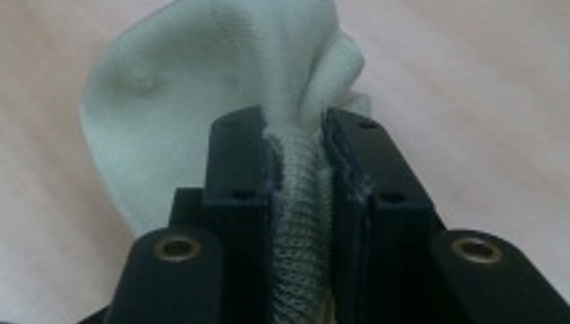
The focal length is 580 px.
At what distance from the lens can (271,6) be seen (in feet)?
0.35

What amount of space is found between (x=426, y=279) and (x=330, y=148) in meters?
0.03

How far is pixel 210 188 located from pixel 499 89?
12.0 cm

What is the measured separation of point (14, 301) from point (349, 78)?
9.4 cm

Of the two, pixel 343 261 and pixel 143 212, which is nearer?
pixel 343 261

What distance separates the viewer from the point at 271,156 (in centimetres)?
9.2

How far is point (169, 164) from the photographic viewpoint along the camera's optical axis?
12.1 centimetres

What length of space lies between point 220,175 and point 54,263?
77 millimetres

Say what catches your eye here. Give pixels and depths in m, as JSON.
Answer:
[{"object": "held sock", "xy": [231, 65], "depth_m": 0.116}]

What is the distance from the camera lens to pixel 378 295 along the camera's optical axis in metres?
0.08

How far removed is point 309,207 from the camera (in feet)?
0.31

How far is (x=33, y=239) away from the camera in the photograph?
0.14m

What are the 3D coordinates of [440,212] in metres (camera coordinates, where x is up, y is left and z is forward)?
(-0.013, -0.040, 0.156)

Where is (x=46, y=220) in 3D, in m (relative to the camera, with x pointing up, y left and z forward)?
(-0.015, 0.060, 0.143)

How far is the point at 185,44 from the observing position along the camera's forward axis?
11.8 centimetres

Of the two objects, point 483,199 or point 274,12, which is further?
point 483,199

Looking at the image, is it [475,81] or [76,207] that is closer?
[76,207]

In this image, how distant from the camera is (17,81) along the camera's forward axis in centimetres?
15.6
